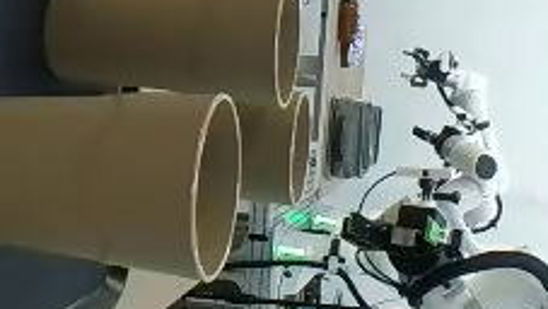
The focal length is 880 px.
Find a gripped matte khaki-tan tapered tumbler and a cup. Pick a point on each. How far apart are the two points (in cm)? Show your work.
Gripped matte khaki-tan tapered tumbler: pixel (124, 179), depth ≈ 36.4 cm
Cup: pixel (274, 136), depth ≈ 60.3 cm
Offset in the image plane ≈ 7.1 cm
Depth offset = 60.3 - 36.4 = 23.9 cm
Straight-line distance = sqrt(offset in the image plane^2 + depth offset^2) = sqrt(7.1^2 + 23.9^2) = 24.9 cm
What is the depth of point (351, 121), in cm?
254.1
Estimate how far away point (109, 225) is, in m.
0.37
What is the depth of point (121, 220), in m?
0.37
